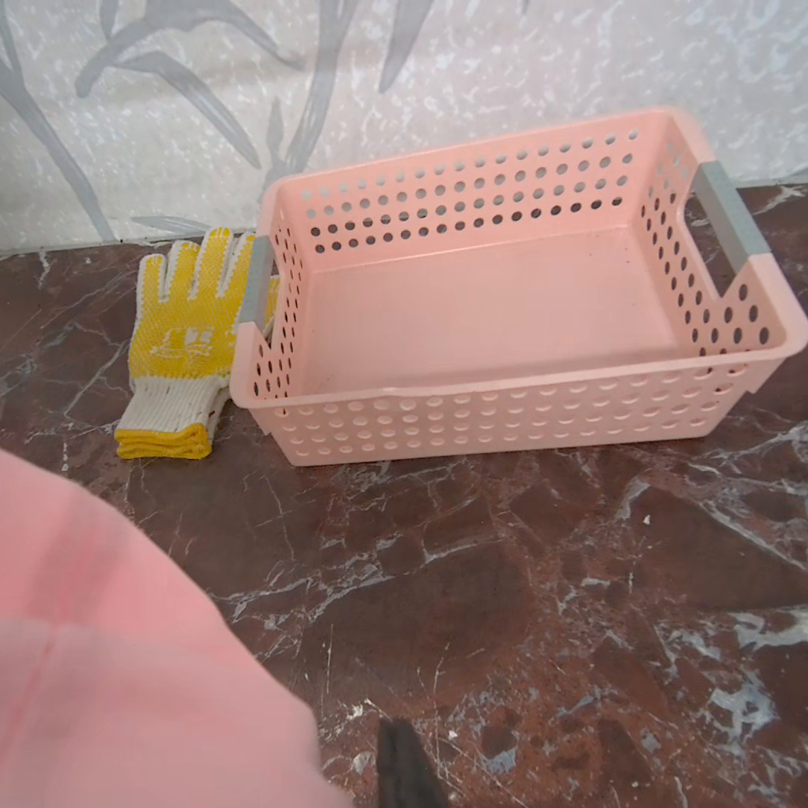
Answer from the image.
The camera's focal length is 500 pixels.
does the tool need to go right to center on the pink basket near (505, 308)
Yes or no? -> yes
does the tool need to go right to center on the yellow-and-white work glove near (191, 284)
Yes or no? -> no
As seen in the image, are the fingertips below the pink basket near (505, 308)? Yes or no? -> yes
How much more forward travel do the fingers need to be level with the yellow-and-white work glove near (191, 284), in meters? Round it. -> 0.41 meters
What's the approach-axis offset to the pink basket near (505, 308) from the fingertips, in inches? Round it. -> 13 inches
